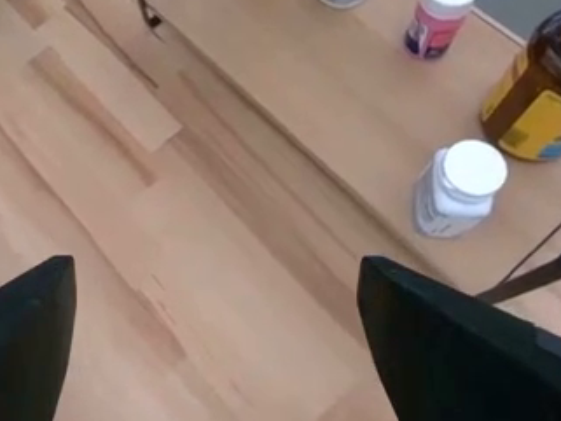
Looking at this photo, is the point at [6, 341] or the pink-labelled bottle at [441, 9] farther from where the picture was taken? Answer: Probably the pink-labelled bottle at [441, 9].
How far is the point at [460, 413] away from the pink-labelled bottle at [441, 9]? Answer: That's roughly 42.2 centimetres.
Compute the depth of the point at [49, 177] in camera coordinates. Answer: Around 52.4 centimetres.
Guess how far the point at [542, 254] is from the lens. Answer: About 50.6 centimetres from the camera.
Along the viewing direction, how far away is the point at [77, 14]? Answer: Depth: 58.6 centimetres.
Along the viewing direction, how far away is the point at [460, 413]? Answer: That's 8.4 centimetres.
